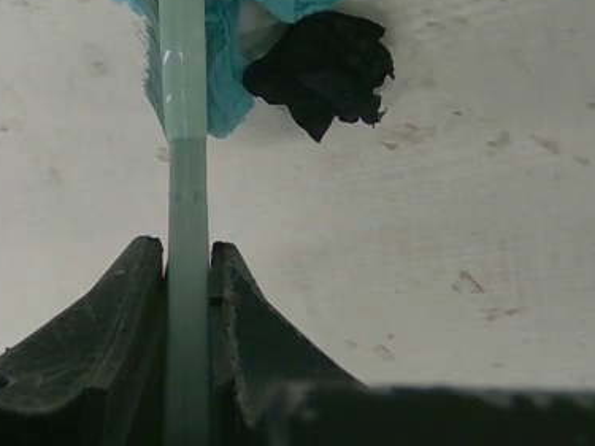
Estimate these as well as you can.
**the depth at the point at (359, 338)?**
Maybe 343 millimeters.

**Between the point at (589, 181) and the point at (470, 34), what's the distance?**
About 76 millimeters.

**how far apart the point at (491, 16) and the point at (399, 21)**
30 millimeters or so.

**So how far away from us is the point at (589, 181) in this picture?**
270 millimeters or so.

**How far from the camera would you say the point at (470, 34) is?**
It's about 240 millimeters away.

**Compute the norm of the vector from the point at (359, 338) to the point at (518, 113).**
Just about 138 millimeters.

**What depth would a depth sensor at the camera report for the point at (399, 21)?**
Estimated at 240 millimeters.

